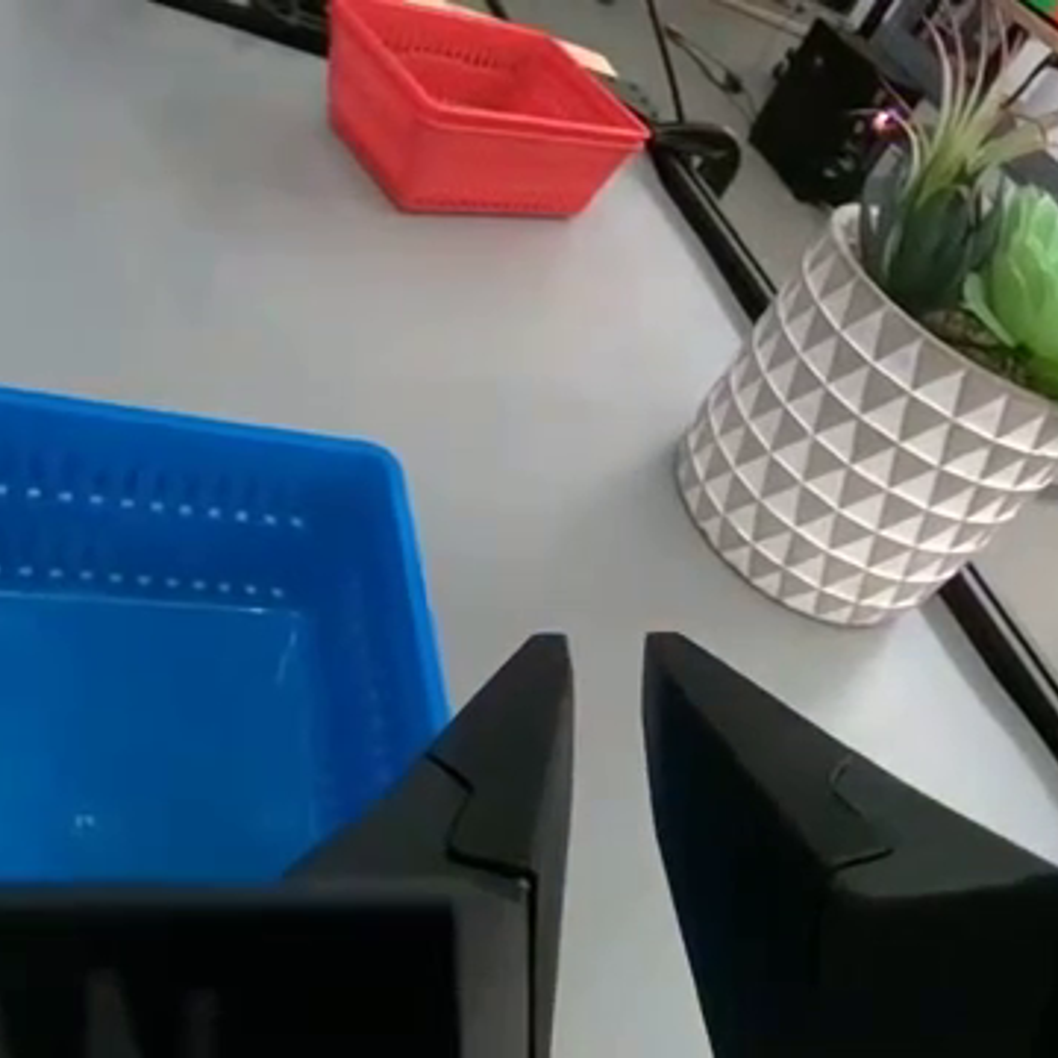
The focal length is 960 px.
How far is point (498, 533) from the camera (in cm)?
34.8
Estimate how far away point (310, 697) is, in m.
0.255
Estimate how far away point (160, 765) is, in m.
0.229
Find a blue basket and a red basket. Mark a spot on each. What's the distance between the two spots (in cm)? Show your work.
Blue basket: pixel (121, 692), depth ≈ 23.7 cm
Red basket: pixel (480, 127), depth ≈ 45.0 cm
Offset in the image plane ≈ 24.1 cm
Depth offset = 45.0 - 23.7 = 21.3 cm
Straight-line distance = √(offset in the image plane² + depth offset²) = √(24.1² + 21.3²) = 32.2 cm
